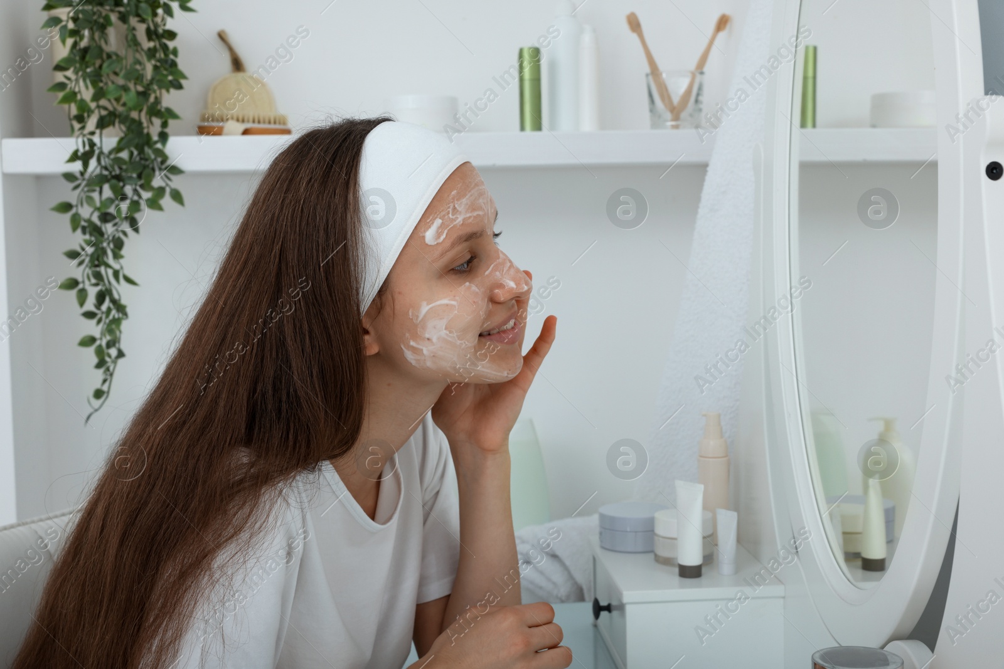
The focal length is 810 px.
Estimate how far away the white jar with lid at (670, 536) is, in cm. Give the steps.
Opposite edges: (653, 537), (713, 537)
Actual size parallel to the image plane ~ 6.8 cm
Apparent size = 713 - 653 = 60 px
Distance from the camera = focal length * actual size / apparent size = 810 * 6.8 / 60 = 91.8 cm
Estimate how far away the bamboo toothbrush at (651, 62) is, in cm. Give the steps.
Opposite edges: (629, 13), (672, 112)
Actual size parallel to the image plane ~ 17.4 cm
Apparent size = sqrt((672 - 629)**2 + (112 - 13)**2) = 108 px
Distance from the camera = focal length * actual size / apparent size = 810 * 17.4 / 108 = 130.5 cm
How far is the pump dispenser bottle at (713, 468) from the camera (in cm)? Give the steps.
Opposite edges: (714, 412), (713, 512)
Actual size parallel to the image plane ~ 12.2 cm
Apparent size = sqrt((714 - 713)**2 + (512 - 412)**2) = 100 px
Distance from the camera = focal length * actual size / apparent size = 810 * 12.2 / 100 = 98.8 cm
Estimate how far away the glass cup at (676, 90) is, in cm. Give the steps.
Opposite edges: (647, 99), (702, 99)
Actual size parallel to the image plane ~ 8.9 cm
Apparent size = 702 - 647 = 55 px
Distance from the camera = focal length * actual size / apparent size = 810 * 8.9 / 55 = 131.1 cm
